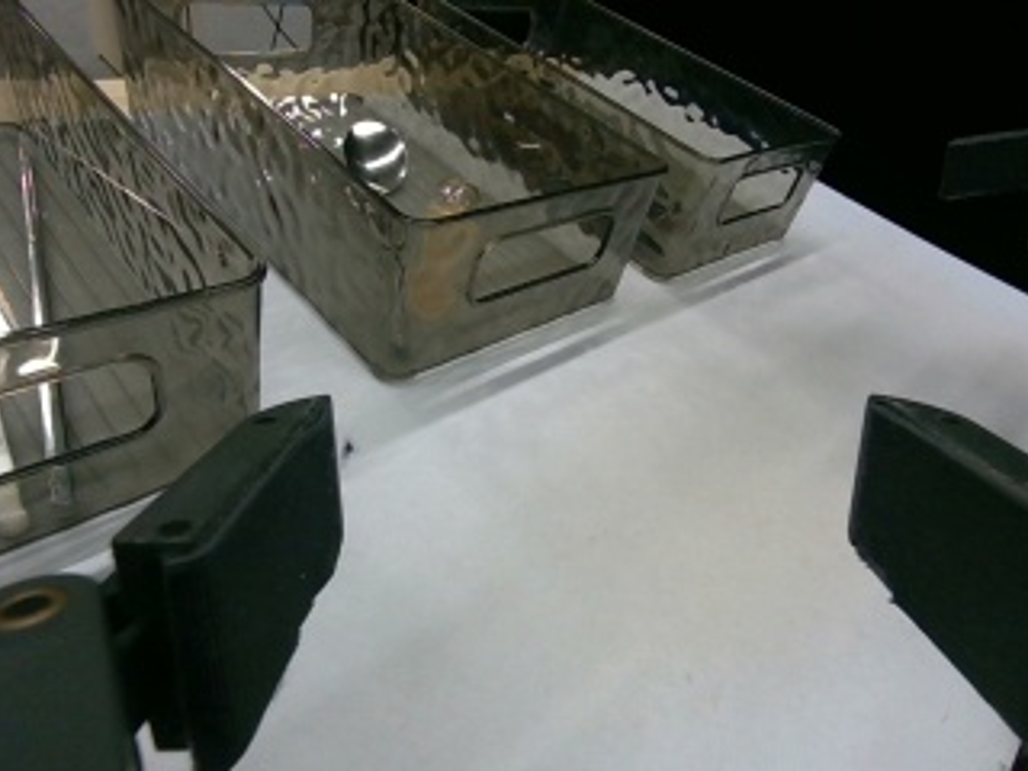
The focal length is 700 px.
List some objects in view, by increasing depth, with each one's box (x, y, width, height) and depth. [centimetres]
clear gray plastic bin: [122, 0, 543, 379], 26.4 cm
clear gray plastic bin: [414, 0, 424, 279], 37.2 cm
metal spoon: [341, 119, 67, 77], 38.7 cm

